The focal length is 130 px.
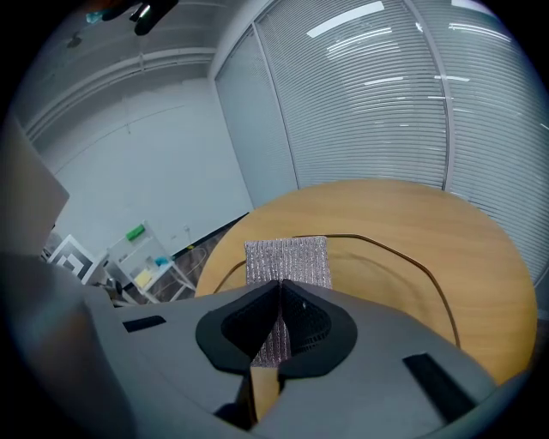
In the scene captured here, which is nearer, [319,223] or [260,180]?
[319,223]

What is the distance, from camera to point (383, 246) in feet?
0.785

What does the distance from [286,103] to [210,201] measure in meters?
1.613

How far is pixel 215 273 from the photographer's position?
0.962 ft

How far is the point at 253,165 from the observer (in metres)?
1.556

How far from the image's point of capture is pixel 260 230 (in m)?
0.437

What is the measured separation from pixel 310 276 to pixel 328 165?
0.927m

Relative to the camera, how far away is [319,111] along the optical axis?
69.9cm

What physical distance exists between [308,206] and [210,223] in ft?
6.033

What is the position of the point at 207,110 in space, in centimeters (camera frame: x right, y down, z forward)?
(-107.4, -159.6, 143.1)

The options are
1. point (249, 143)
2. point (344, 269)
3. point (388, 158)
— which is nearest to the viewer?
point (344, 269)

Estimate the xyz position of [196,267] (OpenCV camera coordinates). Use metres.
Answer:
(-1.063, 0.629, 1.416)

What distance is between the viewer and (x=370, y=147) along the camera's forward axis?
0.608m

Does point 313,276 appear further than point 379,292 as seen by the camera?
No

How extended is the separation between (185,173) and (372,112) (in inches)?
82.42

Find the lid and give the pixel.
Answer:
[411, 261]

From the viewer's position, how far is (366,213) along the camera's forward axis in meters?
0.365

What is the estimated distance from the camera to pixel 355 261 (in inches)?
9.10

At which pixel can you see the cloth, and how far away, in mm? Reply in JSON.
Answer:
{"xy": [286, 258], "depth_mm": 126}
